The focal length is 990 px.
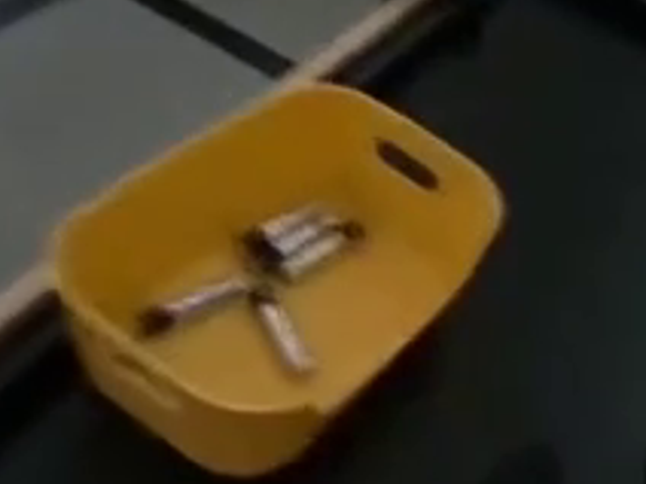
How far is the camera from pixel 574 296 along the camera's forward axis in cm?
43.7

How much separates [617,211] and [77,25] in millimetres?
1559

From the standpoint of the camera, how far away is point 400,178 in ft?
1.37

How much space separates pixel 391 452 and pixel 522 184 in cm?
17.5

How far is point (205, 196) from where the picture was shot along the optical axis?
40.0 cm

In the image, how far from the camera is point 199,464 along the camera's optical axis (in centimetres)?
34.7

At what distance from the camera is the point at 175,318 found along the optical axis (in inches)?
15.49

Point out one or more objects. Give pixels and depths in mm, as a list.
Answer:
- yellow plastic bin [281,312]: 399 mm

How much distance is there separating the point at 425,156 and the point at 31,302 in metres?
0.16

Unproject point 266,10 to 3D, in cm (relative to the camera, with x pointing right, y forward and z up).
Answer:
(-9.8, 200.9, 44.8)

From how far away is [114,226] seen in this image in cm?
36.8

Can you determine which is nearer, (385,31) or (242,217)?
(242,217)

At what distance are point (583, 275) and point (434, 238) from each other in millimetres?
83

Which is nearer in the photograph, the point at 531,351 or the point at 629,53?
the point at 531,351

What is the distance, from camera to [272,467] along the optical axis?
13.71 inches

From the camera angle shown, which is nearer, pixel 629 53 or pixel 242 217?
pixel 242 217

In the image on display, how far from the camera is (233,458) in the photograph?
33.5 cm

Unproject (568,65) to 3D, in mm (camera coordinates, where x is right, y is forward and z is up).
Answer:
(142, 563, 102)
